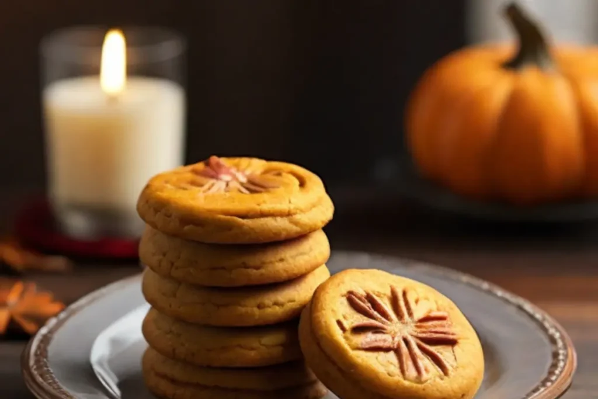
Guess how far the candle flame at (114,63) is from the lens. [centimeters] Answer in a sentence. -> The range from the camera to the candle flame at (114,63) is 68.4 centimetres.
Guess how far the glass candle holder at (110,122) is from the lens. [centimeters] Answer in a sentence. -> The range from the camera to the glass candle holder at (110,122) is 68.7 centimetres.
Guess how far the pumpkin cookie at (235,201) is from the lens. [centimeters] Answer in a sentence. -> The range from the camera to the pumpkin cookie at (235,201) is 51.6 centimetres.
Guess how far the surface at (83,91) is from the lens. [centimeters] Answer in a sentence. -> The range from the camera to the surface at (83,91) is 69.4 centimetres.
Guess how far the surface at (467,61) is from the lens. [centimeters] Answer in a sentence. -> The range from the camera to the surface at (467,61) is 73.9 centimetres.
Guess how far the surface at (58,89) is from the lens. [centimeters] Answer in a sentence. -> The range from the camera to the surface at (58,89) is 69.5 centimetres.
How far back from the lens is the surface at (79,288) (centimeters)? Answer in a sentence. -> Judging by eye, the surface at (79,288) is 64.5 centimetres from the camera.
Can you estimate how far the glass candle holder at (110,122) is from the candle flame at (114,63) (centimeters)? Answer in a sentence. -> The glass candle holder at (110,122) lies at a distance from the candle flame at (114,63) of about 2.7 centimetres.
